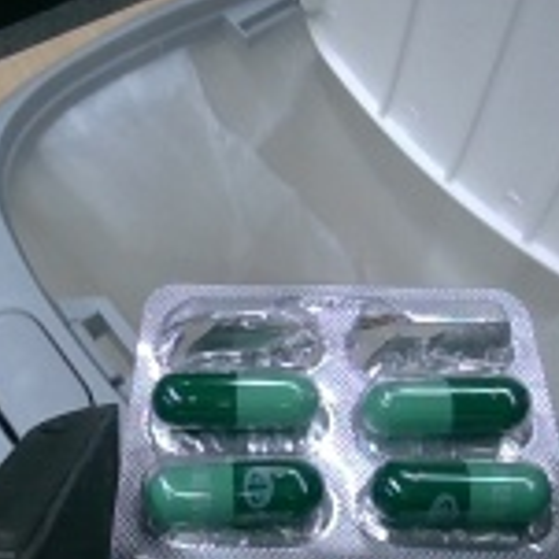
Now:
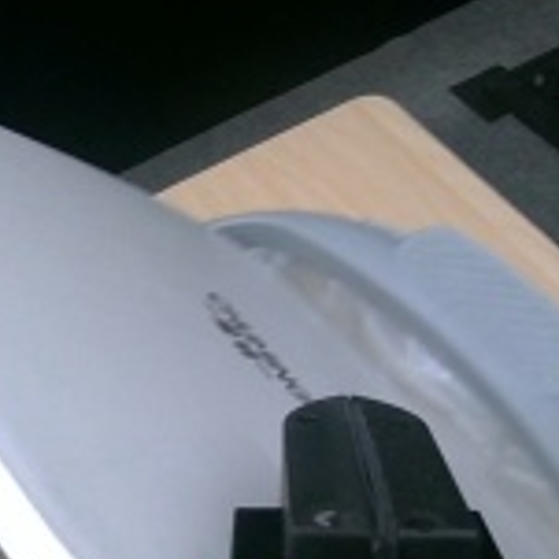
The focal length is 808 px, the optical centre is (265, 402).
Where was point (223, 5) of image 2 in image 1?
out of view
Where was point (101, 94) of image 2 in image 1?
out of view
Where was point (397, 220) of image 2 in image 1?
hidden
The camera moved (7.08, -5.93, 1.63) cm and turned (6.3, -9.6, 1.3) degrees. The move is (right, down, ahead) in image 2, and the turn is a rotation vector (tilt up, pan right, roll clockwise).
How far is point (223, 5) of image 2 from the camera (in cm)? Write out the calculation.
Same point in image 1: out of view, so can't triangulate
Depth by eye ≈ 143.6 cm
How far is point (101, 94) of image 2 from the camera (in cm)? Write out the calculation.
Same point in image 1: out of view, so can't triangulate
Depth by eye ≈ 142.5 cm
